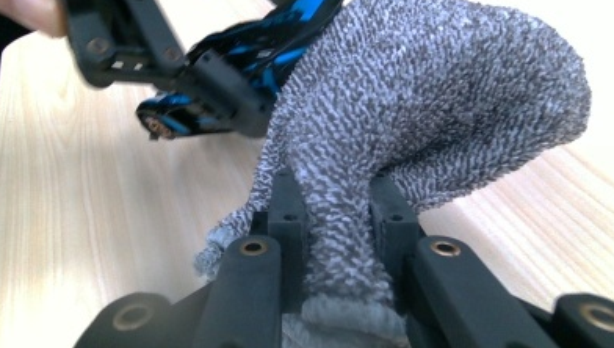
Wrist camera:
- depth margin point (55, 204) over point (414, 322): 7.0 in
- depth margin point (445, 173) over point (422, 331): 1.4 in
- measured depth of point (337, 243): 3.1 in
- point (337, 243) → point (414, 322) length: 0.9 in
- estimated 3D distance, point (445, 173) to point (177, 279): 6.4 in
- point (519, 115) range from camera: 3.6 in
